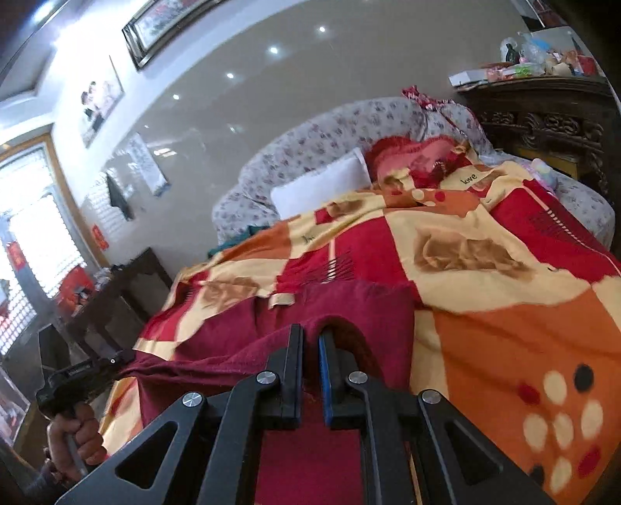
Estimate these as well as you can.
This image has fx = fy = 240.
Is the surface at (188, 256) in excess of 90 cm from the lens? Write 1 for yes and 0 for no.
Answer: 1
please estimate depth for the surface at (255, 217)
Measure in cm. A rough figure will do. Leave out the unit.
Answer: 104
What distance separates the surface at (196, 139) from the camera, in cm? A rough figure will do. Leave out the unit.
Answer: 120
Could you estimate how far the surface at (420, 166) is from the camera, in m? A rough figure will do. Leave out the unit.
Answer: 0.68
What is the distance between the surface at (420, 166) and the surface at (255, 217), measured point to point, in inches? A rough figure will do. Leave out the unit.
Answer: 28
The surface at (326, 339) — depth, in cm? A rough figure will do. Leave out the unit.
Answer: 10
